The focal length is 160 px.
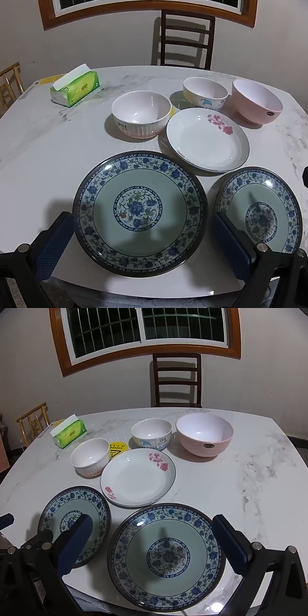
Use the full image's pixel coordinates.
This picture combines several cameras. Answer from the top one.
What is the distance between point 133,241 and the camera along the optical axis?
19.9 cm

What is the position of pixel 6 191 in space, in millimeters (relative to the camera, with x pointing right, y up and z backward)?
(-317, -75, -237)

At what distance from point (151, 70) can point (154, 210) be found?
0.52 metres

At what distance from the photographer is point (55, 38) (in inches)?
32.35

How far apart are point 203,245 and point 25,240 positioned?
0.954 ft

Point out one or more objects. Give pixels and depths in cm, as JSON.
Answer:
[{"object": "flowered plate", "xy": [207, 139], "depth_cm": 33.3}, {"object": "tissue box", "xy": [76, 87], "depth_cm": 39.7}, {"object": "table", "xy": [10, 155], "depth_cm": 30.1}]

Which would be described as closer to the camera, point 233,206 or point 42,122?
point 233,206

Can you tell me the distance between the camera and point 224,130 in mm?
341

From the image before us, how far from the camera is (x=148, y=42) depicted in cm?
96.3

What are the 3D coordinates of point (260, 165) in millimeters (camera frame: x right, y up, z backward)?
(227, -20, -293)

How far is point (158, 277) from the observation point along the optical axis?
171 millimetres

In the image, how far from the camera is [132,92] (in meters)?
0.33

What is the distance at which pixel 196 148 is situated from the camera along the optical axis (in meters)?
0.31

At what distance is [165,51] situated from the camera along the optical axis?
102.3cm

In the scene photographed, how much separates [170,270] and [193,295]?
0.201 feet

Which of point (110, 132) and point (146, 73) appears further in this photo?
point (146, 73)

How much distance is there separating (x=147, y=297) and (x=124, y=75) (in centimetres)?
61.7

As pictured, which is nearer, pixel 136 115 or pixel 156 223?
pixel 156 223
